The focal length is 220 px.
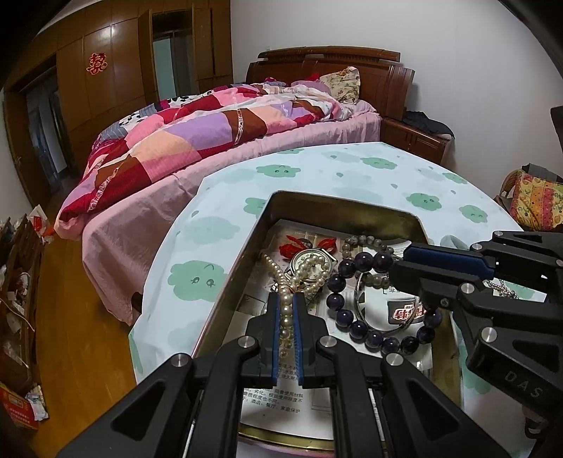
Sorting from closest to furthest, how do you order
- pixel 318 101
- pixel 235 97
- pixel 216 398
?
pixel 216 398
pixel 235 97
pixel 318 101

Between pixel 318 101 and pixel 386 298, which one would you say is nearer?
pixel 386 298

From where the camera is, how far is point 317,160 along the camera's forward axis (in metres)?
0.351

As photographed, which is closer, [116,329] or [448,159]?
[116,329]

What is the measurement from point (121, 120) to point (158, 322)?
6.504 ft

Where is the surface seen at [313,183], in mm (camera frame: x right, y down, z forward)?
(42, -84, 300)

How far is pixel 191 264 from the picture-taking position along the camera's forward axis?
0.627 feet

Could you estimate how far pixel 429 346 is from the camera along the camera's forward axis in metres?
0.121

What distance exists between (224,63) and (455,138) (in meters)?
3.250

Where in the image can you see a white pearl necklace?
[299,271]

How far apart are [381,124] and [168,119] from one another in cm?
143.6

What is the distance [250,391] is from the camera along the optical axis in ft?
0.362

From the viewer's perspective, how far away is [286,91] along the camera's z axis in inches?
51.00

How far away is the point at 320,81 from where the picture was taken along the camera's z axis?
1.458m

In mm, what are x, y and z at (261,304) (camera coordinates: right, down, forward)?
(-18, 48, 163)

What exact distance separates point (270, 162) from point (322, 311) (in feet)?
0.871

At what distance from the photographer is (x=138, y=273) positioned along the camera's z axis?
651mm

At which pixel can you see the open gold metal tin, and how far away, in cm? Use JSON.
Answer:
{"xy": [338, 202], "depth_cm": 20.1}

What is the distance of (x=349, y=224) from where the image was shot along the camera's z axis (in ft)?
0.706
